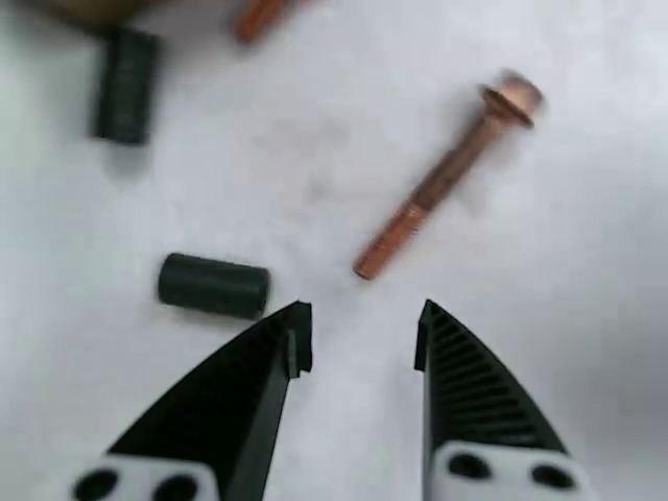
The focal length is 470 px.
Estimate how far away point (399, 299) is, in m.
0.163
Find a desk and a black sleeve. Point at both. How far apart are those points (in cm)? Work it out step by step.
Desk: at (585, 261), depth ~ 15.3 cm
Black sleeve: at (214, 285), depth ~ 15.6 cm
Offset across the image ~ 12.1 cm
Depth offset = 15.6 - 15.3 = 0.3 cm
Total distance = sqrt(offset across the image**2 + depth offset**2) = sqrt(12.1**2 + 0.3**2) = 12.1 cm
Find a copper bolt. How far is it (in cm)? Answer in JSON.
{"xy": [447, 175], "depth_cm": 15.1}
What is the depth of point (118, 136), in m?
0.155
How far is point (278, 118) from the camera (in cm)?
16.2
